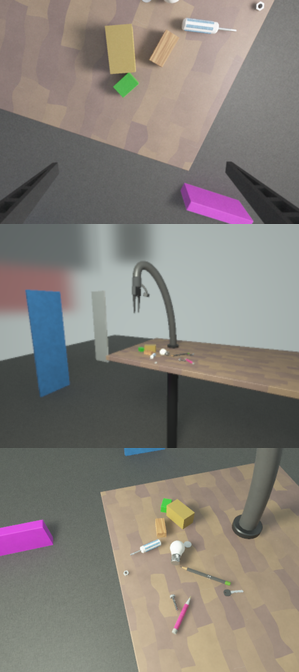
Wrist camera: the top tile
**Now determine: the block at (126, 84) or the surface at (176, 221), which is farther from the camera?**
the surface at (176, 221)

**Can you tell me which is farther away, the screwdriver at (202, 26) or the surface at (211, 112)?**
the surface at (211, 112)

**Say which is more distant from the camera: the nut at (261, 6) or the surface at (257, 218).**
the surface at (257, 218)

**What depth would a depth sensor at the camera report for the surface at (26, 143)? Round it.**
around 136 centimetres

